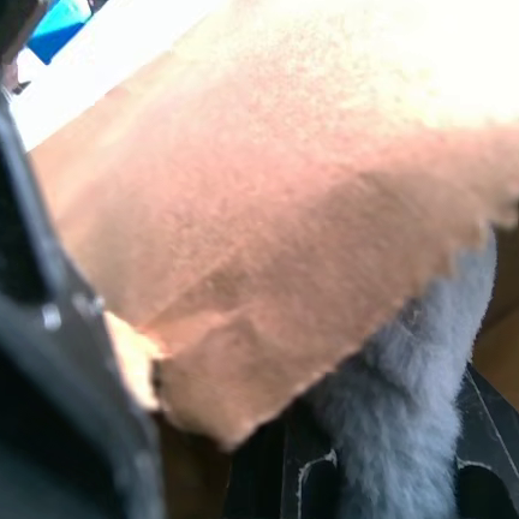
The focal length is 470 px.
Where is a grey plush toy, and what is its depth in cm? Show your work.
Location: (409, 383)
Opposite edges: (325, 378), (455, 400)
Size in pixels = √((455 - 325)² + (400 - 378)²) = 132 px
Real size ≈ 1.8 cm
Depth = focal length · real size / size in pixels = 470 · 1.8 / 132 = 6.4 cm
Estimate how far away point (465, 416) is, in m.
0.06
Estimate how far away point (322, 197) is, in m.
0.06
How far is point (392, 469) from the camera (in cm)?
5.9
